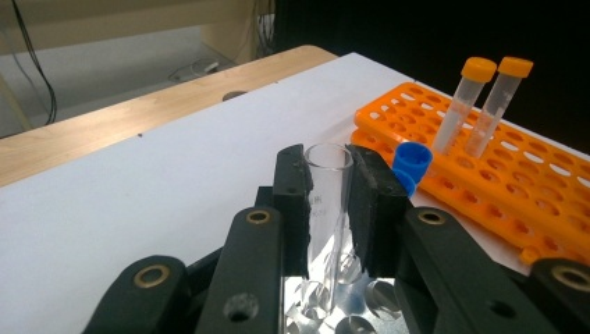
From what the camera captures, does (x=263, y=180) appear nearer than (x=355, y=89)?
Yes

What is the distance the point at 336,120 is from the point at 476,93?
0.563 ft

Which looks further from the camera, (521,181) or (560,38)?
(560,38)

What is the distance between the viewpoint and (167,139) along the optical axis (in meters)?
0.314

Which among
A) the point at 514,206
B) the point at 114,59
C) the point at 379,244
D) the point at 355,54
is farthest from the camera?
the point at 114,59

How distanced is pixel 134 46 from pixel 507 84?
2.223 m

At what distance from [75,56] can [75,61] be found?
5.5 centimetres

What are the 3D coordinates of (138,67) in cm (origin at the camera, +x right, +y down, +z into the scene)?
(-94.3, -60.2, 181.3)

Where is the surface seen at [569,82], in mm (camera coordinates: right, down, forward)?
(745, -229, 812)

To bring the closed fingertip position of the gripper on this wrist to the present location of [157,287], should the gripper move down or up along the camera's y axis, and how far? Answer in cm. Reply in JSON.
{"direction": "down", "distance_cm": 2.0}

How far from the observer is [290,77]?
447 mm

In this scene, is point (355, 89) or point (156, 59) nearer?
point (355, 89)

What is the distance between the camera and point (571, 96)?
2.688 ft

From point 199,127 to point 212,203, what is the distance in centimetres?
11.2

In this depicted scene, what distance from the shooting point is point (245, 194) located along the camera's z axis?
0.273m

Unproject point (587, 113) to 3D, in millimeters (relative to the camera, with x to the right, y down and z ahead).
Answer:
(791, -145, 810)

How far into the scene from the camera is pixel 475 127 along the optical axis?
266 mm

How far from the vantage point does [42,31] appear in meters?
1.156

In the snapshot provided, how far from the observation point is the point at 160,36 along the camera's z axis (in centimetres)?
207.7

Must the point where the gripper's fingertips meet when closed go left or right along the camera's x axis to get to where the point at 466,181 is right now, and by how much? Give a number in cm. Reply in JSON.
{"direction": "right", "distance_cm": 13.3}

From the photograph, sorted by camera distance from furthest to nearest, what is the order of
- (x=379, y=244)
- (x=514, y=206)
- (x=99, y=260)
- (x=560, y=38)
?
(x=560, y=38)
(x=514, y=206)
(x=99, y=260)
(x=379, y=244)

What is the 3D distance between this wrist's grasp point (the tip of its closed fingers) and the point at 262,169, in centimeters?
19.3

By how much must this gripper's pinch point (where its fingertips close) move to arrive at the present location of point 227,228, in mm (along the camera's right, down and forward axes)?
(-64, 48, 132)

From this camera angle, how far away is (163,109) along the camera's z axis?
0.389 meters

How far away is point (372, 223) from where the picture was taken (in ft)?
0.267

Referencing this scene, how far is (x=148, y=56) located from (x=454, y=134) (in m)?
2.094

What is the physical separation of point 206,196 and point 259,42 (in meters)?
1.687
